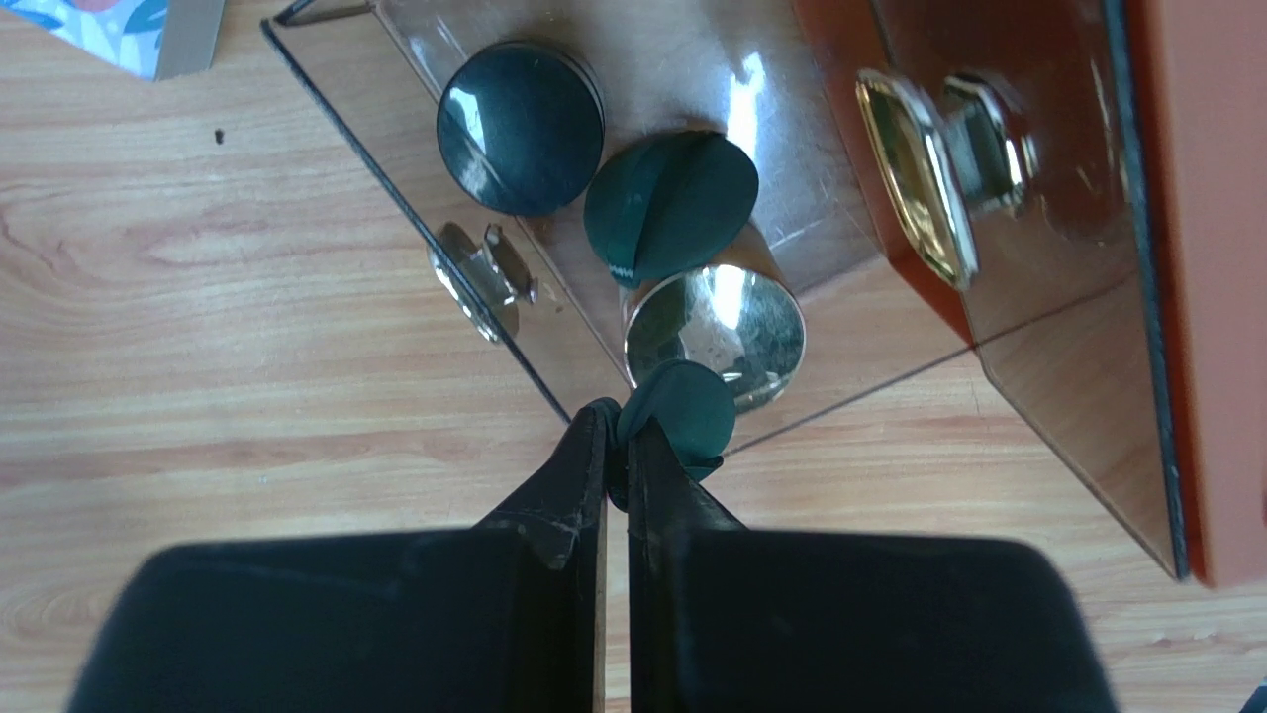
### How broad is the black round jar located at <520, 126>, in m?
0.045m

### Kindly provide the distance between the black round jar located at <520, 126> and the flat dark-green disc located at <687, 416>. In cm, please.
8.9cm

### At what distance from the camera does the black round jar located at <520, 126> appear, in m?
0.169m

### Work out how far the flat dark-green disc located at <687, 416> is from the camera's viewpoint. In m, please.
0.144m

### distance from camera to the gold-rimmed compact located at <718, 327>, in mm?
187mm

